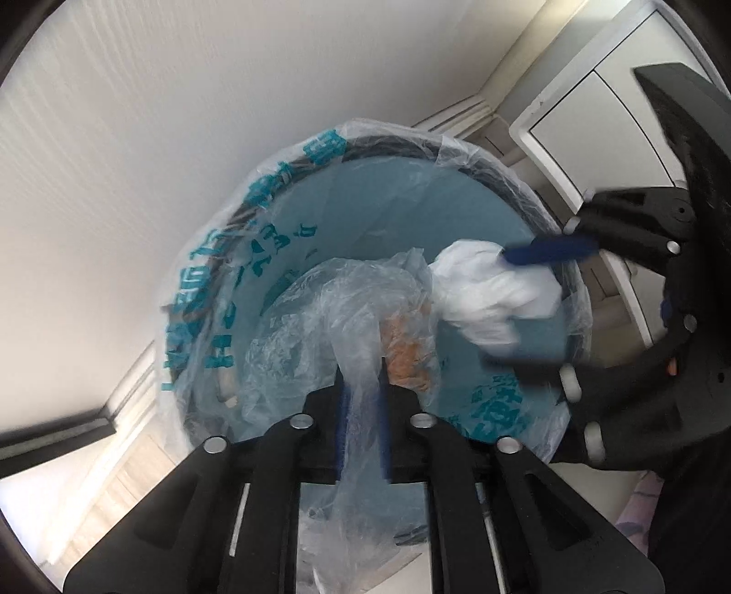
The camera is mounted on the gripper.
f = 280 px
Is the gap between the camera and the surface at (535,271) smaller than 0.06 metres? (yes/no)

No.

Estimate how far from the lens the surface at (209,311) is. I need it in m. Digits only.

0.119

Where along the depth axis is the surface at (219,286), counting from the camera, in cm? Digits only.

12.3

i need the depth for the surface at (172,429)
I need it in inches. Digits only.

3.7

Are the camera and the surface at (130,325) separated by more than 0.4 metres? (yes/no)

No.

